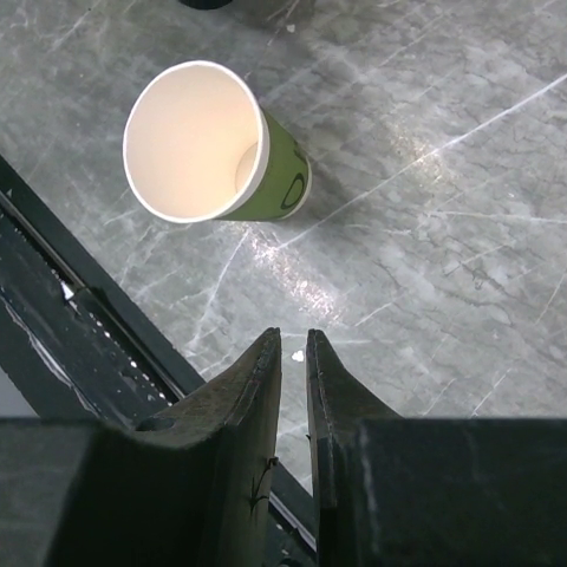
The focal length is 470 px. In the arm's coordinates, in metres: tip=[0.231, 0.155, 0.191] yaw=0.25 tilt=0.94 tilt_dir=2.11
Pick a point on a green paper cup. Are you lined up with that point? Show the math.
Green paper cup: at (208, 156)
Going straight down, the gripper lands at: (404, 311)
Offset right in the picture: about -0.126 m
Offset up in the picture: about 0.106 m
Picture right, in the arm's axes = (cos(yaw), sin(yaw)) = (cos(0.25), sin(0.25)) = (0.969, 0.247)
Picture up, in the arm's axes = (-sin(yaw), cos(yaw)) = (-0.247, 0.969)
Move = offset right * picture right + offset up * picture up = -0.126 * (0.969, 0.247) + 0.106 * (-0.247, 0.969) = (-0.148, 0.072) m
New position = tip + move = (0.231, 0.155) + (-0.148, 0.072) = (0.083, 0.227) m
Length of the move = sqrt((-0.148)^2 + 0.072^2) = 0.165 m
Lined up (within 0.02 m)? 0.165 >= 0.02, so no
